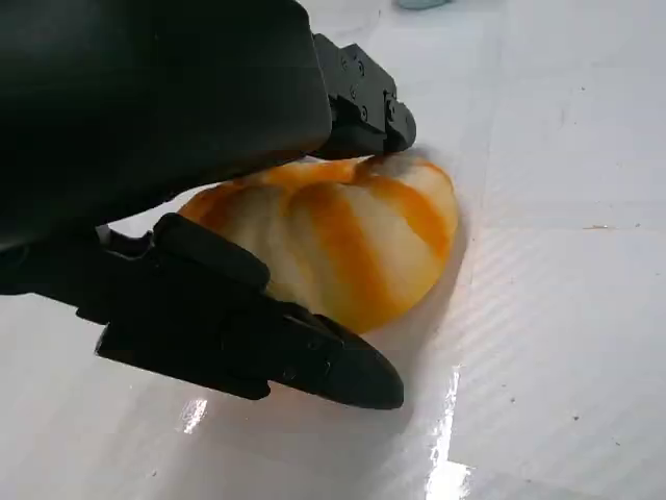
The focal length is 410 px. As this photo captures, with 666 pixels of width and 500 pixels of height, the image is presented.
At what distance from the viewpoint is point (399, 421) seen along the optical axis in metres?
0.121

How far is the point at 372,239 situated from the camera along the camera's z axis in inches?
5.08

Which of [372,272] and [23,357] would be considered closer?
[372,272]

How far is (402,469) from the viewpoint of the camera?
11.2 centimetres

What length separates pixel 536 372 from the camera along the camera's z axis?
11.5 centimetres

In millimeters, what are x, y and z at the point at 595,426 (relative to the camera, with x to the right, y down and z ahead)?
(65, 45, 103)

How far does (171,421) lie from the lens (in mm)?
148

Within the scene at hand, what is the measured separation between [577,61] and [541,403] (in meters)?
0.169

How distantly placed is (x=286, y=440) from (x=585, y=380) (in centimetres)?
8.9

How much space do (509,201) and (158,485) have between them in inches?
6.29

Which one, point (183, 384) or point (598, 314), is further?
point (183, 384)

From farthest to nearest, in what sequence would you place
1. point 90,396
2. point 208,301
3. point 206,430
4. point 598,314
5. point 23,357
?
point 23,357, point 90,396, point 206,430, point 598,314, point 208,301

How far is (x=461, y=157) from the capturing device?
0.181m

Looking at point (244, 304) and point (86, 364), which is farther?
point (86, 364)

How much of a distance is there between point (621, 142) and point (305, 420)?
6.10 inches

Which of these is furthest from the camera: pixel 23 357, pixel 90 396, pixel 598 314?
pixel 23 357

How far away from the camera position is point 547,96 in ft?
0.613

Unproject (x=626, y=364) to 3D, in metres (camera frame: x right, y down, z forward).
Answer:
(0.077, 0.030, 0.108)

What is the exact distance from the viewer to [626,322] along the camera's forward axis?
11.5cm

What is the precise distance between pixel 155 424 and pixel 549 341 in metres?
0.137

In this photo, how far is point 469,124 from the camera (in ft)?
0.635

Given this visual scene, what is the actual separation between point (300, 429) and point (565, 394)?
0.078 metres

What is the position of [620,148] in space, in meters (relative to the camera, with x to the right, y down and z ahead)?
(0.107, -0.039, 0.154)
